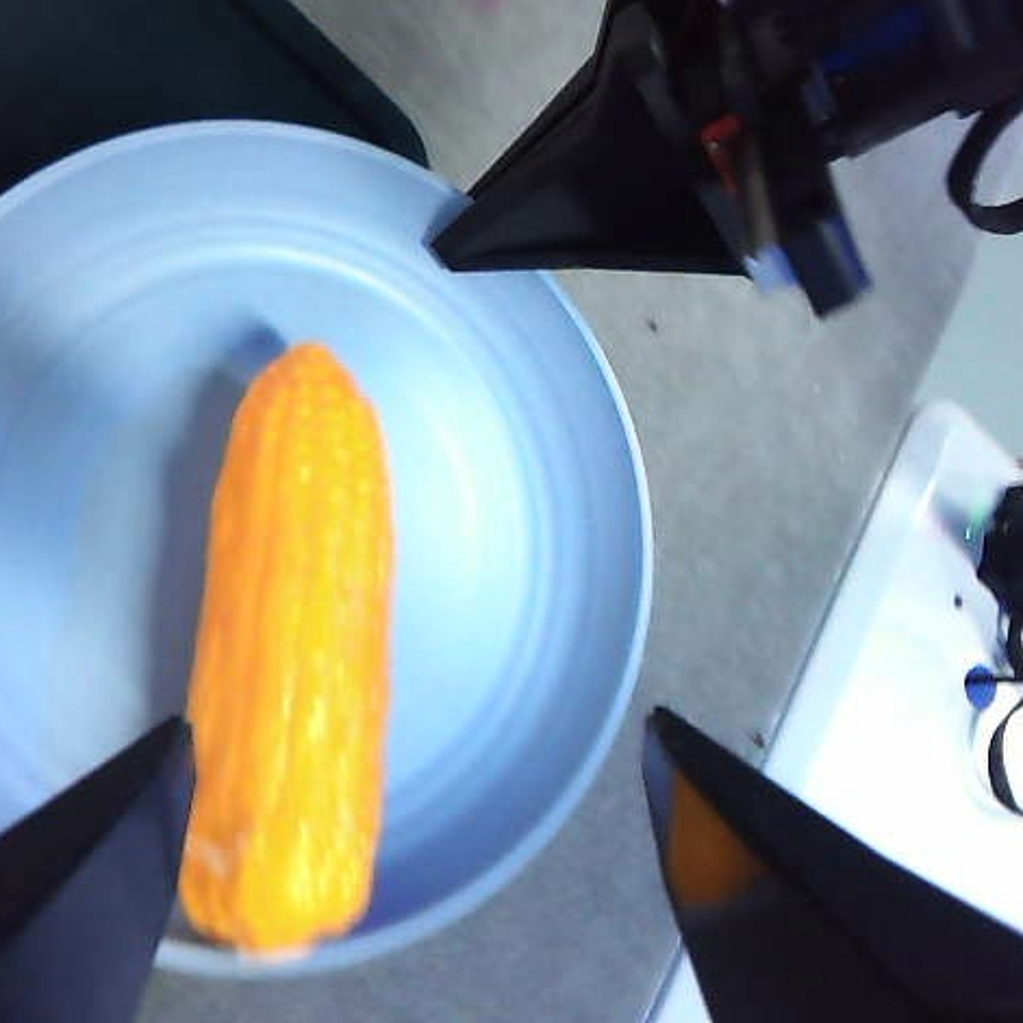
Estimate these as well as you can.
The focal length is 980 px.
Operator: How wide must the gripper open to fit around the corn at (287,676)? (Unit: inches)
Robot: about 1.8 inches
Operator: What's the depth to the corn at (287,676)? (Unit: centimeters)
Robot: about 21.6 centimeters
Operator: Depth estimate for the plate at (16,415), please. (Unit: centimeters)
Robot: about 24.7 centimeters
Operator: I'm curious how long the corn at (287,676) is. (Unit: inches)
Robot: about 5.6 inches
